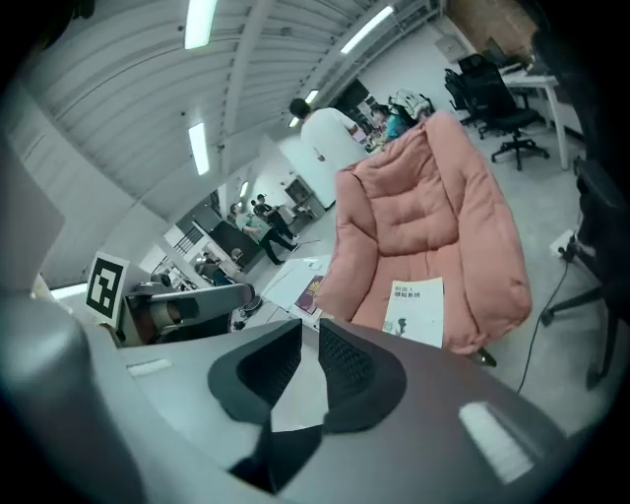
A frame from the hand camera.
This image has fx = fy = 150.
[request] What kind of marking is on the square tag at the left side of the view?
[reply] It has a blocky black-and-white pattern, like a fiducial marker.
[request] camera to the spot at pixel x=447, y=290 distance pls
Report lengths in feet. Return JSON.
[reply] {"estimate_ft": 1.2}
[request] How far is the book @ x=415, y=308 from me, looking through this camera, in feet? Return JSON.
[reply] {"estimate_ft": 1.3}
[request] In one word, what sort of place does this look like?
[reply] Office
[request] How far away from the viewer does the spot at pixel x=209, y=152 sit, in feet? Return JSON.
[reply] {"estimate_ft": 7.9}
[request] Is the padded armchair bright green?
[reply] No, the padded armchair is pink.
